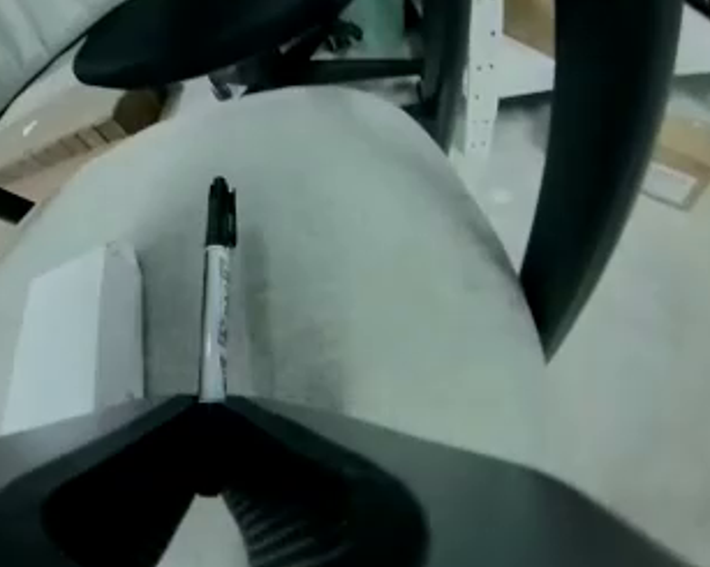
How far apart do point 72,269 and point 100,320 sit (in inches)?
1.78

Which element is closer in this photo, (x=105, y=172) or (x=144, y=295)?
(x=144, y=295)

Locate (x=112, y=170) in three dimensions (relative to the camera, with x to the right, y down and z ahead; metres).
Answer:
(-0.214, -0.100, 0.247)

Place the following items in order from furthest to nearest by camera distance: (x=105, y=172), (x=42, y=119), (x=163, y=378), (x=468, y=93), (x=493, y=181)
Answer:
(x=42, y=119) → (x=493, y=181) → (x=468, y=93) → (x=105, y=172) → (x=163, y=378)

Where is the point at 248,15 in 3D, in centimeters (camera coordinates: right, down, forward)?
(-10.5, -32.9, 33.7)

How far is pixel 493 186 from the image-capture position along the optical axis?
686 mm

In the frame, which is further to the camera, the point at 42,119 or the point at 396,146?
the point at 42,119

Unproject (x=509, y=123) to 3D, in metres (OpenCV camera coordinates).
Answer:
(0.349, -0.316, 0.725)

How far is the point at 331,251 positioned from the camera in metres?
0.173

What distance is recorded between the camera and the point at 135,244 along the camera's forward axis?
19.9 cm

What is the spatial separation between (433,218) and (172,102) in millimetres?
1228

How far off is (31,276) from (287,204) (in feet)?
0.774

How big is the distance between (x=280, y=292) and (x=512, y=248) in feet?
1.885

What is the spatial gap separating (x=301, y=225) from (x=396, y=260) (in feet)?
0.171

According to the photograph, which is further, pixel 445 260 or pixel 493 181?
pixel 493 181

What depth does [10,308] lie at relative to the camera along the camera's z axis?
0.195 m

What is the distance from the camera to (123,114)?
78.9cm

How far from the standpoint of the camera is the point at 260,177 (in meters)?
0.202

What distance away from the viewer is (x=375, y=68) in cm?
71.3

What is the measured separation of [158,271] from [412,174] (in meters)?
0.156

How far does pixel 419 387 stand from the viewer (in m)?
0.144

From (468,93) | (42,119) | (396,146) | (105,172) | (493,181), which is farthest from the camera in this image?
(42,119)

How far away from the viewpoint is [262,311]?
16.4cm
